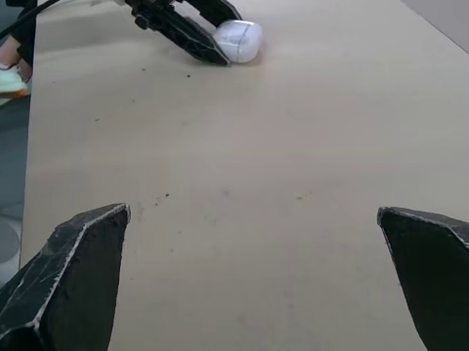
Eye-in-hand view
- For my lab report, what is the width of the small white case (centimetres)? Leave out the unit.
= 4.1
